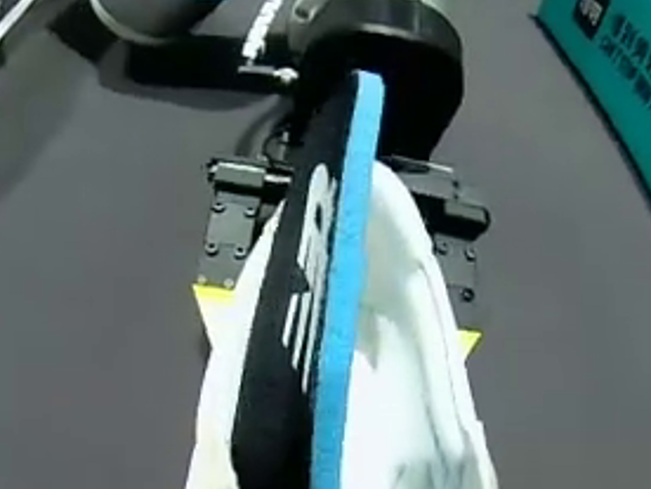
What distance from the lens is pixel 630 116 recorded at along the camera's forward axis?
1.227 feet

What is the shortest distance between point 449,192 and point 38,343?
0.734 feet

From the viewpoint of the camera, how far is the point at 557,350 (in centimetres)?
25.4

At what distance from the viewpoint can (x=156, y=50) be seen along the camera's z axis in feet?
1.37

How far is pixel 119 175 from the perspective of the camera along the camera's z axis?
1.029 feet

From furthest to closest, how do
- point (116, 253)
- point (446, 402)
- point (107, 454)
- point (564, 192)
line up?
point (564, 192) → point (116, 253) → point (107, 454) → point (446, 402)

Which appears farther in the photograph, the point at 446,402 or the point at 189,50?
the point at 189,50

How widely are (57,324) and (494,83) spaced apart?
15.36 inches

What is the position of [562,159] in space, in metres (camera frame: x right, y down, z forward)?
(0.184, -0.074, 0.362)

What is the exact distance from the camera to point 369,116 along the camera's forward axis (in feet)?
0.41

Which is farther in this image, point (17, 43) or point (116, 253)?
point (17, 43)

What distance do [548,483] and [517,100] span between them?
1.050 ft

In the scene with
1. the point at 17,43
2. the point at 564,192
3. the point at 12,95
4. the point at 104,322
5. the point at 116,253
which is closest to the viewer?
the point at 104,322

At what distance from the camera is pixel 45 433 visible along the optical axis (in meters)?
0.20

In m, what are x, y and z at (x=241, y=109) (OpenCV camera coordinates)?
(-0.061, -0.102, 0.362)

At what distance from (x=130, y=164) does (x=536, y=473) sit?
1.011ft

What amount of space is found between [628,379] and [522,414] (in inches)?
3.13

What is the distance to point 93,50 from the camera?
0.42 meters

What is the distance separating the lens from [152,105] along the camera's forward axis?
0.36 m

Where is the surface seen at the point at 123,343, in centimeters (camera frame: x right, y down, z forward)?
(-10.4, 4.8, 23.9)

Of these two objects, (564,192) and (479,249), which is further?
(564,192)

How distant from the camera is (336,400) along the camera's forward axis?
102 millimetres

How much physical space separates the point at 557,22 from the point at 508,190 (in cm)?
30.3
